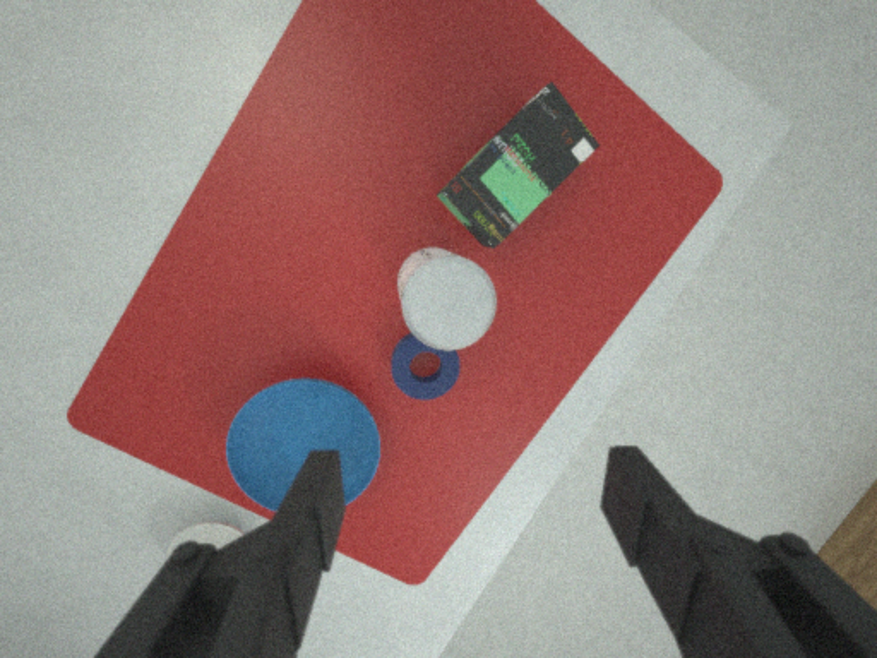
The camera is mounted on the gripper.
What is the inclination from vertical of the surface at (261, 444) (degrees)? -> 56
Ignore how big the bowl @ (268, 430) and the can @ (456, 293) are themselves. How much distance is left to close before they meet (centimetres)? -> 9
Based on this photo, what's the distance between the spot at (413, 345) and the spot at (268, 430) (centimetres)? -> 17
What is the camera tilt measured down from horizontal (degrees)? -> 75
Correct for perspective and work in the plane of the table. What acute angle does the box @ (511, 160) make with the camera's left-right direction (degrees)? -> 44
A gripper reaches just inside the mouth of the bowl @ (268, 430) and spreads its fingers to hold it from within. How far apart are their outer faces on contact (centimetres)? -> 13
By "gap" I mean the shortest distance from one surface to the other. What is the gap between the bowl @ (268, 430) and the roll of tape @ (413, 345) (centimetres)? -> 3
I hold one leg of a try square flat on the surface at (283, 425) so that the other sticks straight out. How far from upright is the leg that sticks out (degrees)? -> 1
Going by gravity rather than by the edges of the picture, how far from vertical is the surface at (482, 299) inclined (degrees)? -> 88
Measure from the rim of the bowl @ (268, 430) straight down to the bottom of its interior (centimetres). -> 4
